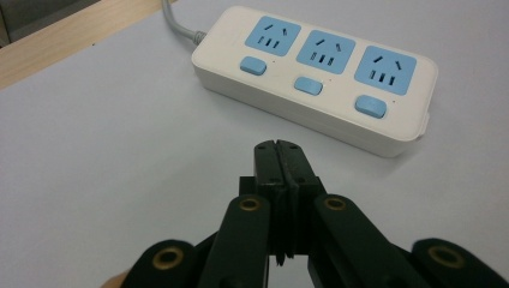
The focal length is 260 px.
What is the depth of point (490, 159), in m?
0.178
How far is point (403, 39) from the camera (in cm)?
22.8
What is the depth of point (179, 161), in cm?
19.6
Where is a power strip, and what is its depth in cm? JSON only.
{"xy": [318, 72], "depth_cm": 18.1}
